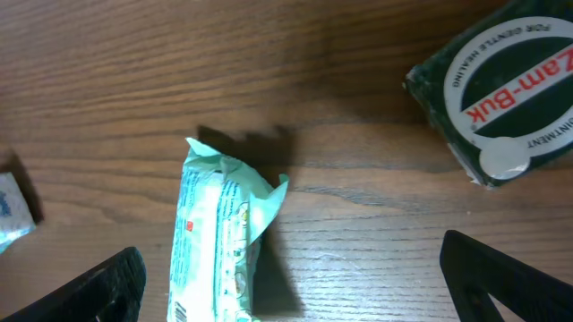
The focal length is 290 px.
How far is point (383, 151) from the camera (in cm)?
15.6
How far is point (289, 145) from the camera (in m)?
0.172
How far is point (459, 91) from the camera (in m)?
0.122
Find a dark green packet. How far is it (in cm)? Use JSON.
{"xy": [490, 88], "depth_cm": 12.0}
